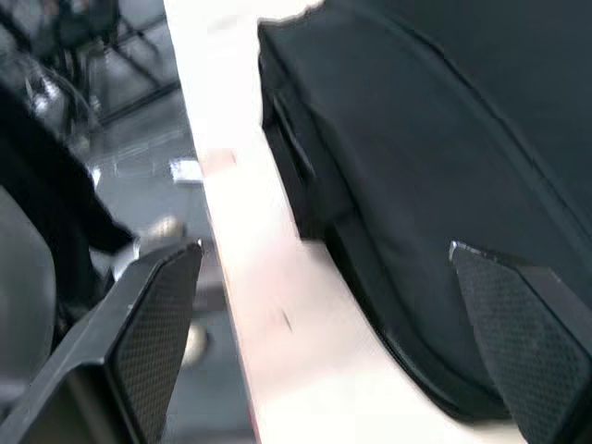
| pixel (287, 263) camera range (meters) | 0.23 |
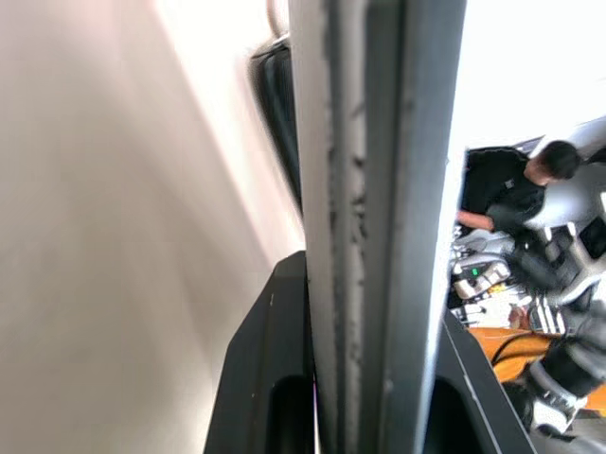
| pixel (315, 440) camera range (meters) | 0.07 |
